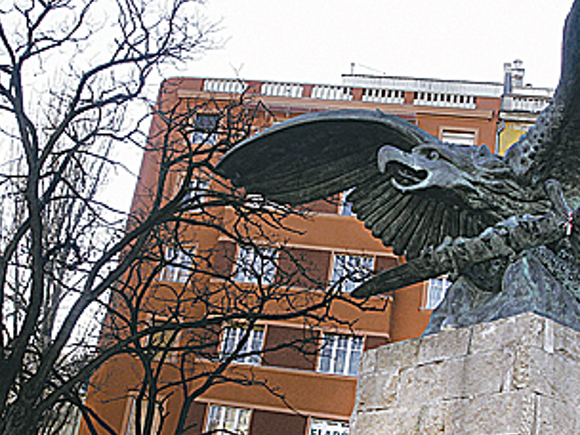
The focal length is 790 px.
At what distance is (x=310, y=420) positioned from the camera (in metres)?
25.9

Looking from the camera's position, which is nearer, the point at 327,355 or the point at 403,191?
the point at 403,191

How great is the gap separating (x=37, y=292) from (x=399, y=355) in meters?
7.06

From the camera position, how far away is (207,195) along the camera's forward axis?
12929 mm

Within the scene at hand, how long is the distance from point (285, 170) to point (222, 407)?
67.3 feet

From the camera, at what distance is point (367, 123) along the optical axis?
689 centimetres

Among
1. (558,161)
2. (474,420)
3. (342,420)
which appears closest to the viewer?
(474,420)

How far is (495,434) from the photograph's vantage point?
5.24 metres

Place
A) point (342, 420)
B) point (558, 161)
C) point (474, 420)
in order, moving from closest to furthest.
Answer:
point (474, 420) < point (558, 161) < point (342, 420)

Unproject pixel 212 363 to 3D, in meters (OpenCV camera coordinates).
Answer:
(-2.56, 4.88, 26.66)

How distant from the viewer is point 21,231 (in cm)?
1175

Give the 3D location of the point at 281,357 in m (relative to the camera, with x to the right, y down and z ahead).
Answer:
(-0.27, 4.72, 26.75)

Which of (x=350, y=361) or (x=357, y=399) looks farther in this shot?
(x=350, y=361)

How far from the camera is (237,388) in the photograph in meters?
26.7

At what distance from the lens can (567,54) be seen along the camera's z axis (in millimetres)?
5905

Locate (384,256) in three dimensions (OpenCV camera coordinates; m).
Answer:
(3.35, 1.39, 27.97)

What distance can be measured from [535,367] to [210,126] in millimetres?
10865

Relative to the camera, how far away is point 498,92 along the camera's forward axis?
31.0 metres

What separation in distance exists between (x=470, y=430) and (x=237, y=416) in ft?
71.7

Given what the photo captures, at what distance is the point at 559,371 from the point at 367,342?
21.5 meters

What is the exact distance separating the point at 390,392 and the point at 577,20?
3.19 m

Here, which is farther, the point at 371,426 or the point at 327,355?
the point at 327,355

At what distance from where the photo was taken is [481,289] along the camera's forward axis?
653 centimetres
